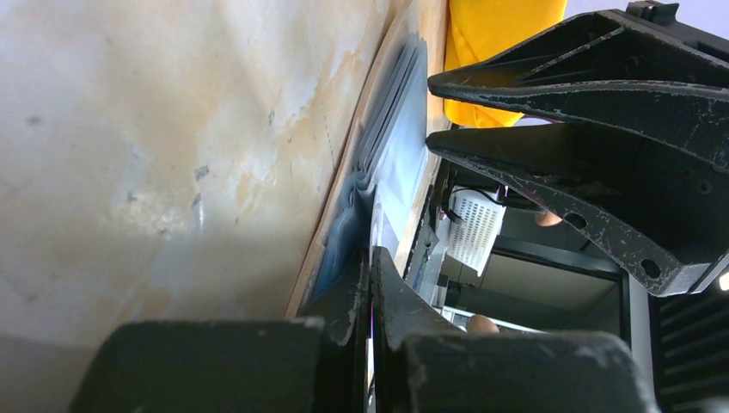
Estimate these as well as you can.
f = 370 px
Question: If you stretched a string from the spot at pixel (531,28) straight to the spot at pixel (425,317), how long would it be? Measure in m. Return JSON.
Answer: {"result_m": 0.238}

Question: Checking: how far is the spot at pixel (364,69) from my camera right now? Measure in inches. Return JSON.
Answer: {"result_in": 4.9}

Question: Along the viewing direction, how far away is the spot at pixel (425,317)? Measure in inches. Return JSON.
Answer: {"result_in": 3.1}

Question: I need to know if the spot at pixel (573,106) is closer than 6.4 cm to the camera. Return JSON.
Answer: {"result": false}

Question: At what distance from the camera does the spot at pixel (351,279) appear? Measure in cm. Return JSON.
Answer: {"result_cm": 10.4}

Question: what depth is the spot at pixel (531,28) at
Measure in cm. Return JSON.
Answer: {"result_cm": 24.5}

